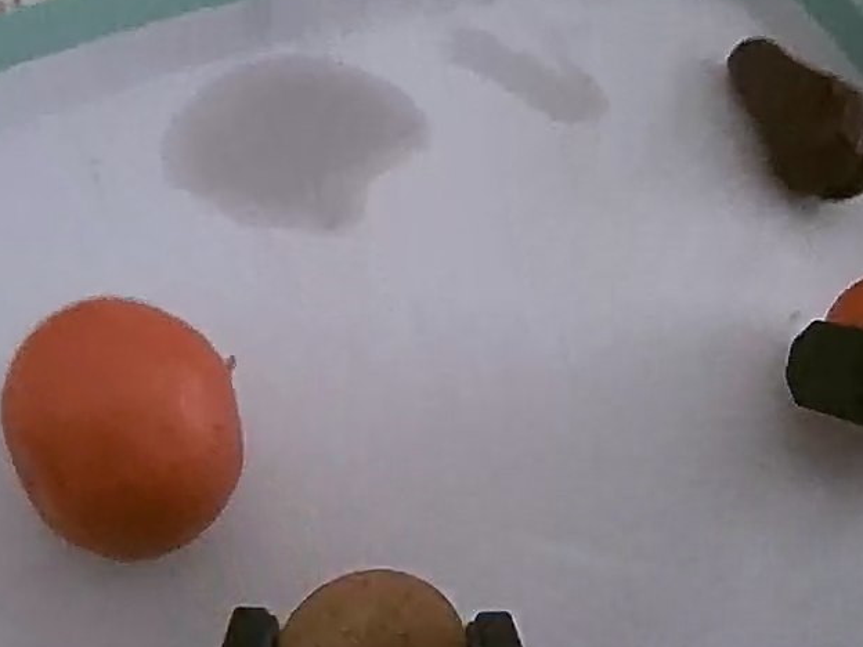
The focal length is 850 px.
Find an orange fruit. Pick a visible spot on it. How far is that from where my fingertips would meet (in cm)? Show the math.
Where the fingertips would meet: pixel (359, 630), depth ≈ 13.1 cm
Orange fruit: pixel (119, 407), depth ≈ 11.1 cm
Ahead = object depth − fingertip depth = 11.1 − 13.1 = -2.0 cm
Right of the fingertips ≈ -3.2 cm
Down from the fingertips ≈ -3.5 cm
Total distance = √(ahead² + right² + down²) = √((-2.0)² + (-3.2)² + (-3.5)²) = 5.1 cm
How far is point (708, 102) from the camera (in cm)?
21.4
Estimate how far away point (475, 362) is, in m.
0.164
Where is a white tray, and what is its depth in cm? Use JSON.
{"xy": [511, 364], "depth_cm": 16.6}
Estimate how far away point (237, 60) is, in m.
0.187
